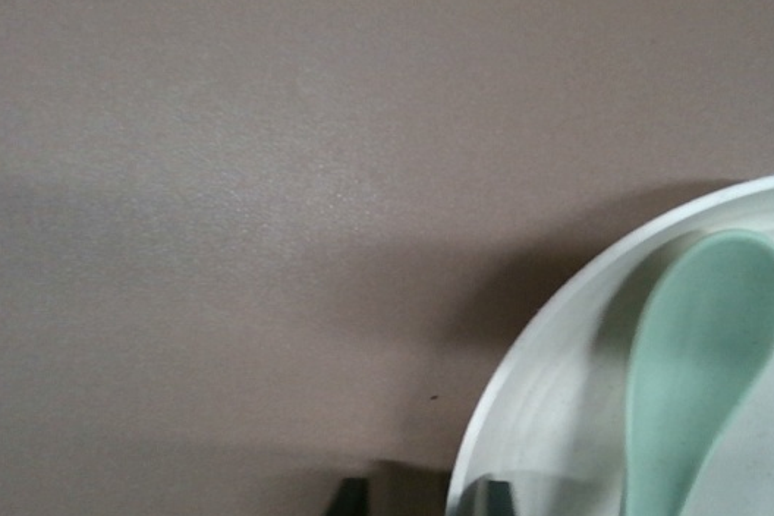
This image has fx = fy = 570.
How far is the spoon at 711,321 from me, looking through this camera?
Roughly 0.151 m.
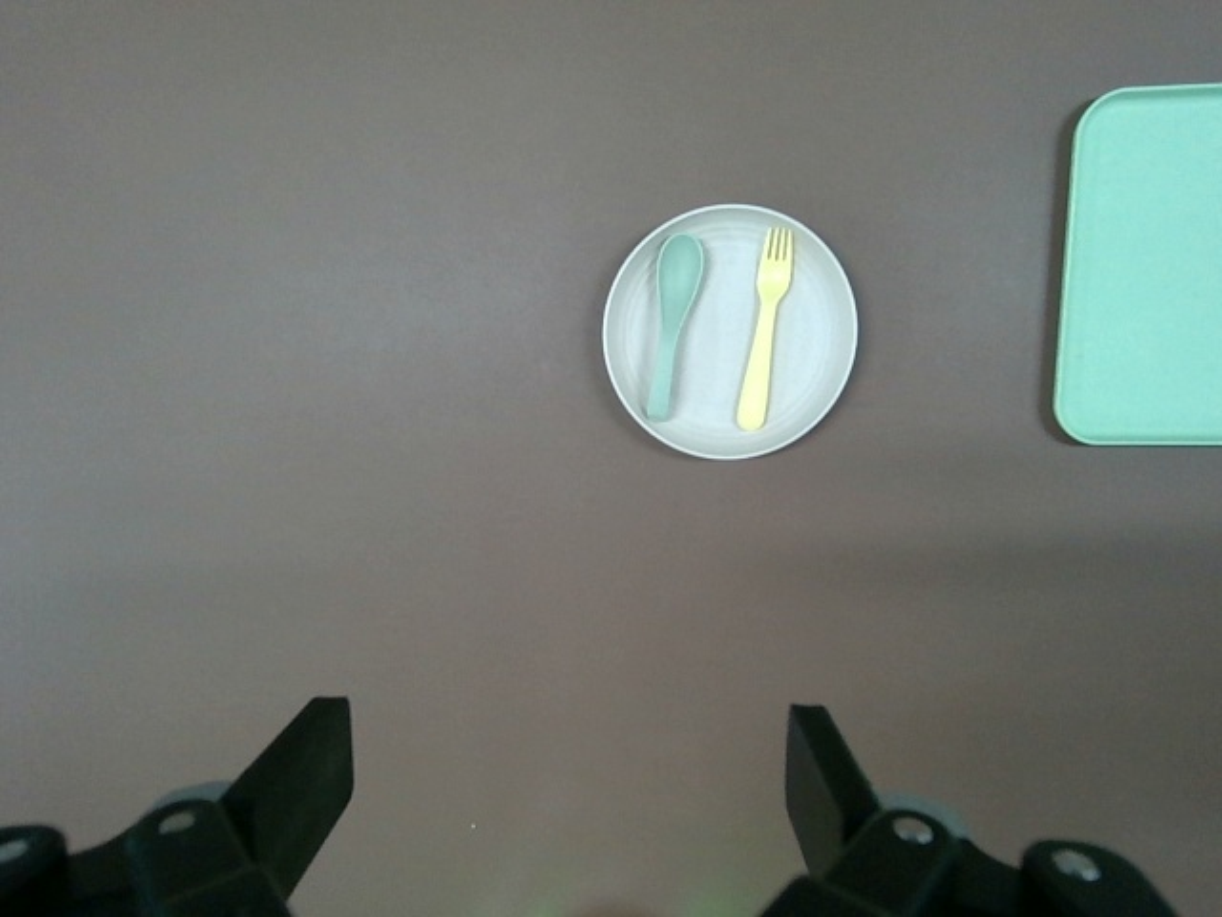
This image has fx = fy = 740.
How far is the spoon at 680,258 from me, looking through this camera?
Roughly 0.589 m.
